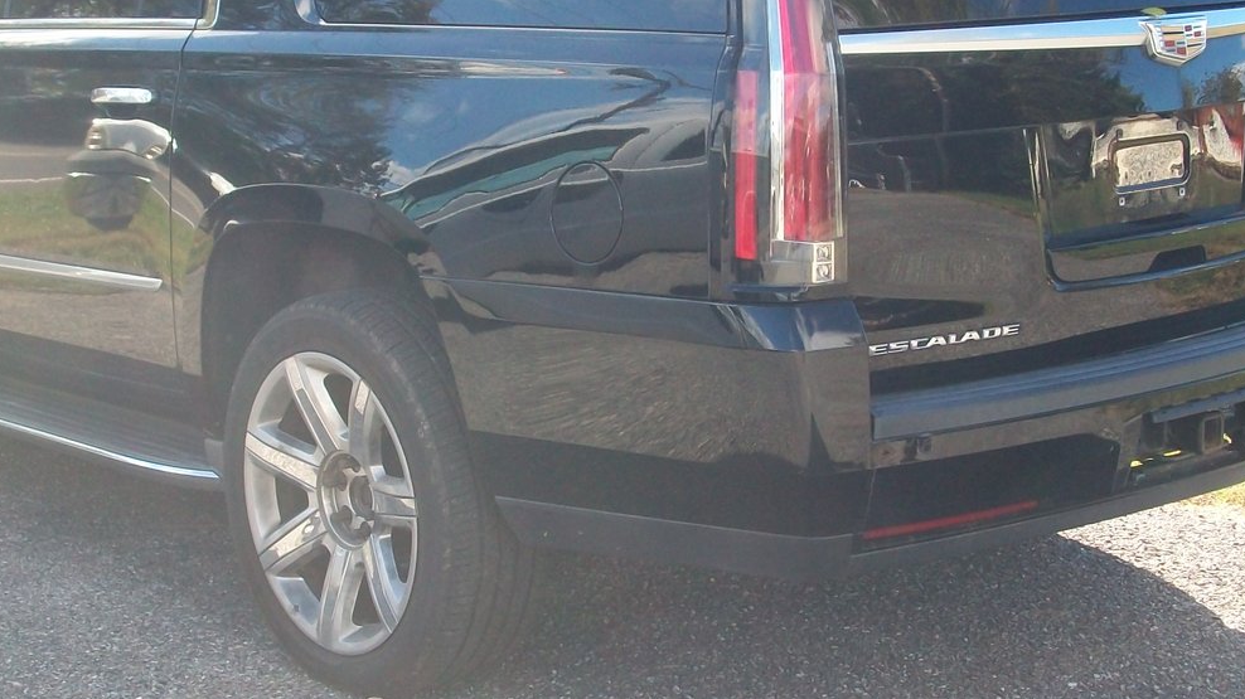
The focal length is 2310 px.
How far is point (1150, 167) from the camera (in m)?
4.16
